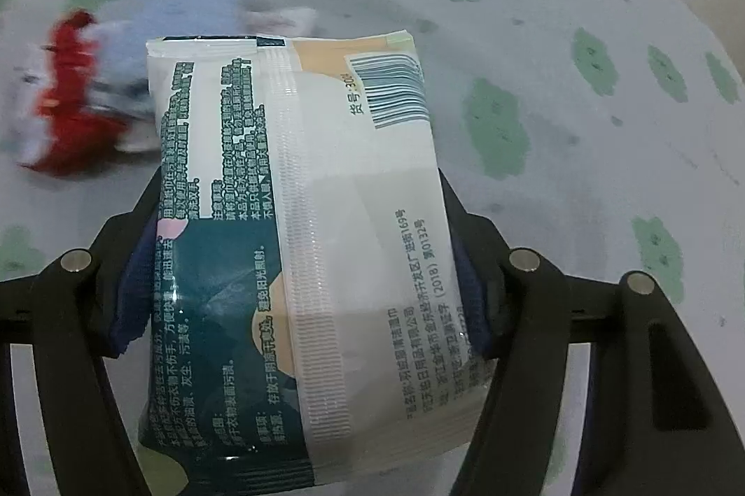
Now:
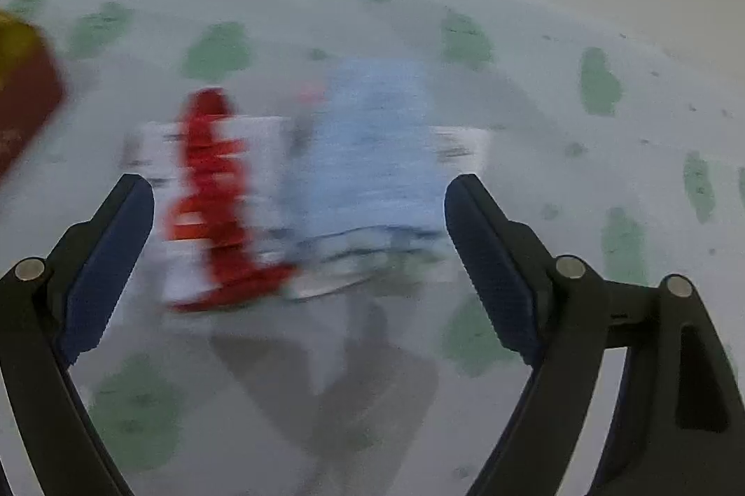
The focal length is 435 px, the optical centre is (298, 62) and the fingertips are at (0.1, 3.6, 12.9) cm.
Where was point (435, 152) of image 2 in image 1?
[239, 17]
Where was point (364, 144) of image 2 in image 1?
[171, 15]
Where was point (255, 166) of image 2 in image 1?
[104, 55]
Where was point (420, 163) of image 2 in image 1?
[213, 20]
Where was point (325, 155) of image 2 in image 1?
[140, 28]
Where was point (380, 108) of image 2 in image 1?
out of view
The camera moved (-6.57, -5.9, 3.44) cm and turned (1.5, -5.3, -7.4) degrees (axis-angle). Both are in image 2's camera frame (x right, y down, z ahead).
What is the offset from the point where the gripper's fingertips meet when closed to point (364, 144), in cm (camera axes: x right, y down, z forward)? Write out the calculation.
Same point in image 1: (171, 15)
Lens distortion: small
Without the rotation = (171, 15) rotated by (-1.5, 5.3, 7.4) degrees = (220, 14)
Disparity in x = 220 - 364 = -144 px
Pixels from centre = 220 - 298 = -78 px
Depth = (focal length * move right - pixels from centre * move ahead) / disparity = (435 * (-6.57) - (-78) * 3.44) / (-144) = (-2857.95 - (-268.32)) / (-144) = -2589.63 / (-144) = 18.0 cm
Right of the camera = (x - centre x) * depth / focal length = (364 - 298) * 18.0 / 435 = 2.7 cm
Down from the camera = (y - centre y) * depth / focal length = (144 - 62) * 18.0 / 435 = 3.4 cm
From the fingertips = (right, down, depth) - fingertips = (2.7, 3.4, 18.0) - (0.1, 3.6, 12.9) = (2.6, -0.2, 5.1) cm
Between the fingers? no
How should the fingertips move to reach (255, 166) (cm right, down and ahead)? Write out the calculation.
Same point in image 1: (104, 55)
Lens distortion: small
Without the rotation = (104, 55) rotated by (-1.5, 5.3, 7.4) degrees = (152, 45)
Disparity in y = 45 - 166 = -121 px
Pixels from centre = 45 - 62 = -17 px
Depth = (focal length * move down - pixels from centre * move ahead) / disparity = (435 * (-5.9) - (-17) * 3.44) / (-121) = (-2566.5 - (-58.48)) / (-121) = -2508.02 / (-121) = 20.7 cm
Right of the camera = (x - centre x) * depth / focal length = (255 - 298) * 20.7 / 435 = -2.0 cm
Down from the camera = (y - centre y) * depth / focal length = (166 - 62) * 20.7 / 435 = 4.9 cm
From the fingertips = (right, down, depth) - fingertips = (-2.0, 4.9, 20.7) - (0.1, 3.6, 12.9) = (-2.1, 1.3, 7.8) cm
Between the fingers? no
